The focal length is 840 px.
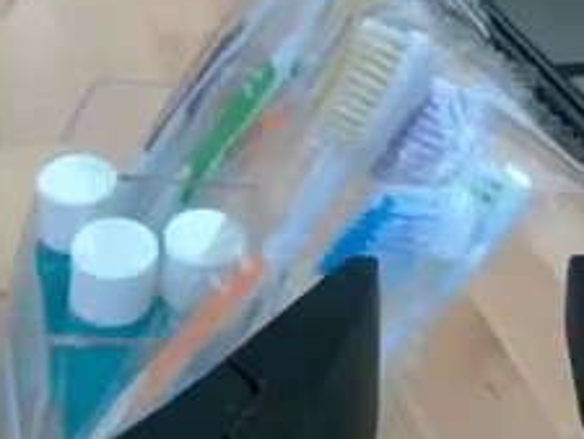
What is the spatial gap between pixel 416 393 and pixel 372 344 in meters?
0.245

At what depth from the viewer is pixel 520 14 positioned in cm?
254.3

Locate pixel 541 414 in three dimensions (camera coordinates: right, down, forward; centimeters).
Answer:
(9.7, 7.6, 32.3)

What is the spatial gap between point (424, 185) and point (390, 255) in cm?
1.3

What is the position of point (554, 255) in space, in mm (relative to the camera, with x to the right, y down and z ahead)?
(127, 18, 394)

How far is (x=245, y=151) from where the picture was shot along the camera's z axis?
272 mm

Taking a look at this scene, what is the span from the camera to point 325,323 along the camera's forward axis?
0.083m

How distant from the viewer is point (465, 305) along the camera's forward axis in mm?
364

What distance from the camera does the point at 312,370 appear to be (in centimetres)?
7.4

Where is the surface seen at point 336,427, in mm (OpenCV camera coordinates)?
(4, 18, 73)

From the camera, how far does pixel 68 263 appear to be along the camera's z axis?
0.244 m

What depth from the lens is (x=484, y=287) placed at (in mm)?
373

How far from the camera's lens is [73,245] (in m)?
0.230

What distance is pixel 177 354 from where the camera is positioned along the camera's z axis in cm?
22.0

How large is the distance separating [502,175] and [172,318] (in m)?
0.117

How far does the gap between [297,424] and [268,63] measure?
0.206 m
